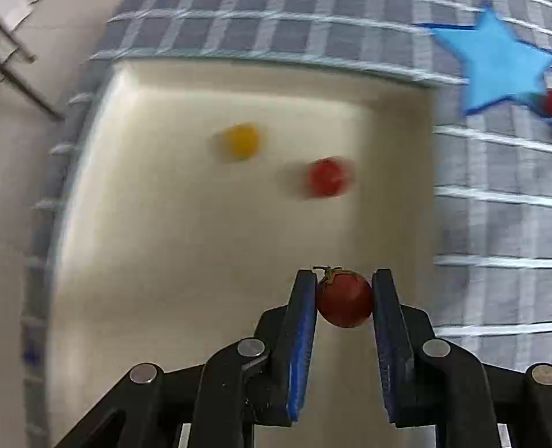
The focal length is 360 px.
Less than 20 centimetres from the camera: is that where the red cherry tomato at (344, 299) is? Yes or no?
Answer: yes
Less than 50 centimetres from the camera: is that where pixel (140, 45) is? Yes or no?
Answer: yes
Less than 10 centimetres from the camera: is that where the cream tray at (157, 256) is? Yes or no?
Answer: no
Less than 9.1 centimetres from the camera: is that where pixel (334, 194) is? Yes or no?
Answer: no
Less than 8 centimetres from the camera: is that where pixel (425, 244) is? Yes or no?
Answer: no
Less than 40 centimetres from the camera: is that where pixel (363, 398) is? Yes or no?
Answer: yes
